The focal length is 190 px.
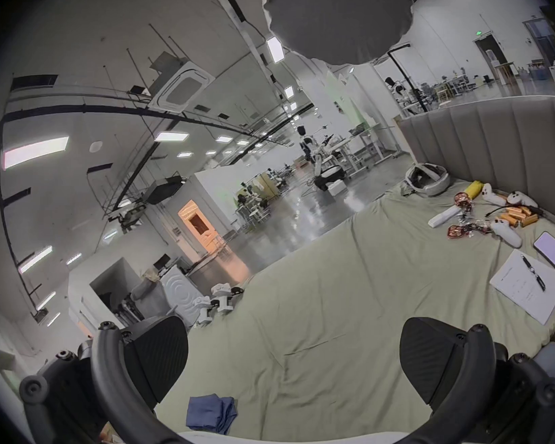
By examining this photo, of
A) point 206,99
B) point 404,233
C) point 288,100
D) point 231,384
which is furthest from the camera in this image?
point 288,100

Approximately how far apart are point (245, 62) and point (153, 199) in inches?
239.84

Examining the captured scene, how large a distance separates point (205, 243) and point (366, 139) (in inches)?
276.28

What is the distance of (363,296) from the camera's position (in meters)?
0.58

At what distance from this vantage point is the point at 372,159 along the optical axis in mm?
4006

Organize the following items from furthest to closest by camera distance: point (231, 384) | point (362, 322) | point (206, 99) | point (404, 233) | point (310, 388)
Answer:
point (206, 99)
point (404, 233)
point (231, 384)
point (362, 322)
point (310, 388)

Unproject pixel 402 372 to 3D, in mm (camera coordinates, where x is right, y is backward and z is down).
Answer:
(277, -282, 342)

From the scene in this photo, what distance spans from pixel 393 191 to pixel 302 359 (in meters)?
1.05

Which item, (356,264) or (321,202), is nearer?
(356,264)

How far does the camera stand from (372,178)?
10.006 feet

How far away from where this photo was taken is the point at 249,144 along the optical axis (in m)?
7.87

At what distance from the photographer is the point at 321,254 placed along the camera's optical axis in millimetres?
1022

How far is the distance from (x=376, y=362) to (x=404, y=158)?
11.312 feet

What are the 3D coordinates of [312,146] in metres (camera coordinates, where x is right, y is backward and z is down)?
(0.756, -4.073, -1.713)

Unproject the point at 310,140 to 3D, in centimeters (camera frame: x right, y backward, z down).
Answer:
(69.9, -399.7, -181.2)

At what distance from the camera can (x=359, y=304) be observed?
56.0 centimetres

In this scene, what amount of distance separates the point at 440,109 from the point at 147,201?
8130 mm

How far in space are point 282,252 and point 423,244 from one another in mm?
2494

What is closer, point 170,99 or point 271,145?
point 170,99

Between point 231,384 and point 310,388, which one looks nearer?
point 310,388

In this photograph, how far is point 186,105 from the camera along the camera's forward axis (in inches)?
125.81

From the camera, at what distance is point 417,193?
32.46 inches

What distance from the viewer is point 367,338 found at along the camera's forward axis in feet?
1.42
